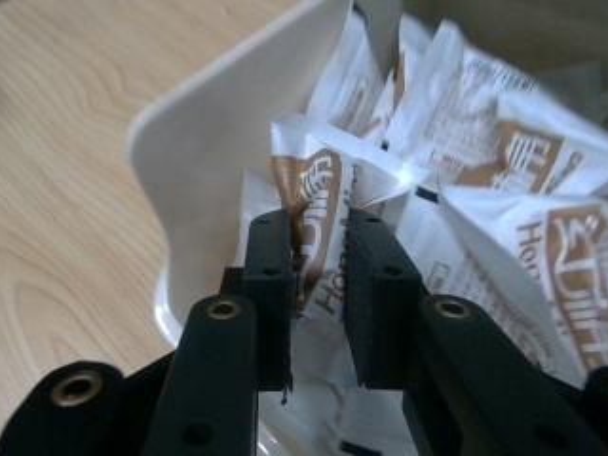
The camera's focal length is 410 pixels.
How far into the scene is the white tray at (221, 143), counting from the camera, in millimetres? About 114 millimetres from the camera.
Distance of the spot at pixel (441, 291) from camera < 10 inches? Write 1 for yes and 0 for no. 1
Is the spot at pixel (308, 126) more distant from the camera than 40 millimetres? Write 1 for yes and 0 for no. 1
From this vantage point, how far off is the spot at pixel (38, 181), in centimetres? Roughly 22.8 centimetres.
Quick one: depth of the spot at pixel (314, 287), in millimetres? Looks like 96 millimetres.
